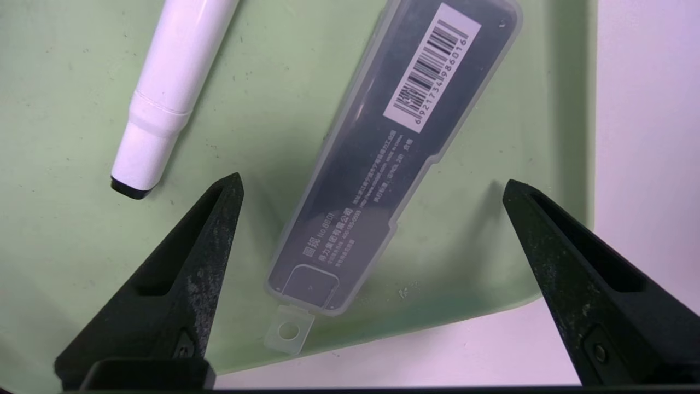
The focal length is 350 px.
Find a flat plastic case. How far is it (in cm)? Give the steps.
Pixel: (363, 164)
Edge pixels: (328, 133), (417, 188)
Size in pixels = sqrt((417 - 328)^2 + (188 - 133)^2) = 105 px
Physical size ≈ 3.5 cm
Distance = focal length * physical size / size in pixels = 350 * 3.5 / 105 = 11.7 cm
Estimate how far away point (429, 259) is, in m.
0.150
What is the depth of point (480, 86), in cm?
10.5
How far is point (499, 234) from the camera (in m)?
0.144
